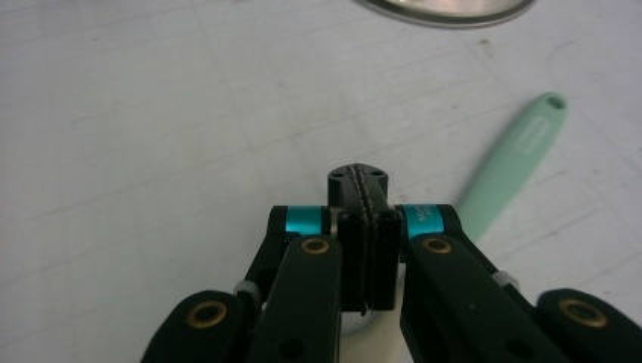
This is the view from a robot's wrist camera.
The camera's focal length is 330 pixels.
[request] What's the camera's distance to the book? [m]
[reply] I can't spot any book.
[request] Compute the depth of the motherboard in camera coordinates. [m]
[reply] I'd need a view that shows the motherboard, and this one doesn't.
